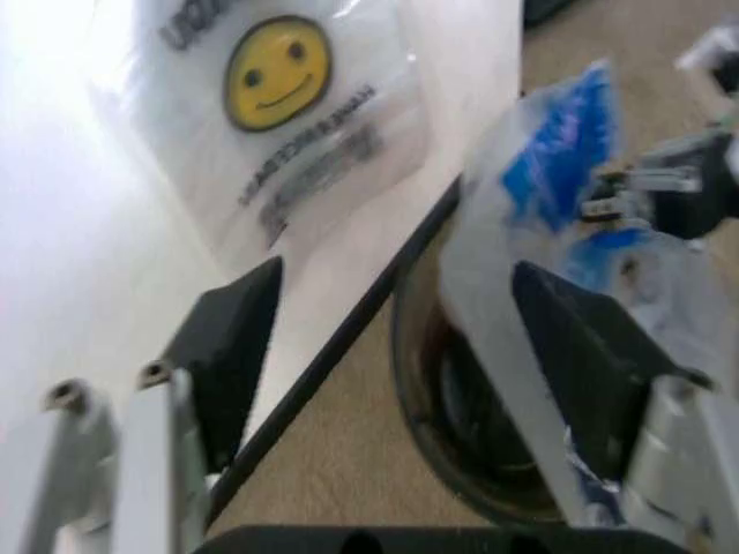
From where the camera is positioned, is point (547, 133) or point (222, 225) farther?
point (222, 225)

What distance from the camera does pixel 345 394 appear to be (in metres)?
0.69

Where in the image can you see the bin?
(455,404)

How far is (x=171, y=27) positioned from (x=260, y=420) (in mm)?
468

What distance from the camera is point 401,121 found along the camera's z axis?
512mm

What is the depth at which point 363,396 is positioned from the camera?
67.4cm

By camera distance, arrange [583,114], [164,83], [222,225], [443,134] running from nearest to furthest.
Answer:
[583,114] < [164,83] < [222,225] < [443,134]

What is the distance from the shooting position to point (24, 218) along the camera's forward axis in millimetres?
332

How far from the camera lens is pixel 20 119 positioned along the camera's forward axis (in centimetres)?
30.7

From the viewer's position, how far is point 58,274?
36.4cm

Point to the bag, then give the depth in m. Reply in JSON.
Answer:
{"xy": [554, 186], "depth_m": 0.277}

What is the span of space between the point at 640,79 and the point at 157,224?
95.3cm

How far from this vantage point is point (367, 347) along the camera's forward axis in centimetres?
71.6

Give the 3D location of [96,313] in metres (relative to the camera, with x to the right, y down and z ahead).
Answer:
(-0.292, 0.027, 0.401)

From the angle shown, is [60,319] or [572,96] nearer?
[572,96]

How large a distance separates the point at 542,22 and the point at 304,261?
0.85m

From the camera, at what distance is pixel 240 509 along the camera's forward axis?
64.2 centimetres

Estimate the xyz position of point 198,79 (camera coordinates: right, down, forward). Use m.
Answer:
(-0.167, -0.148, 0.367)

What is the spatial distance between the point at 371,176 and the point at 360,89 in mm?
99
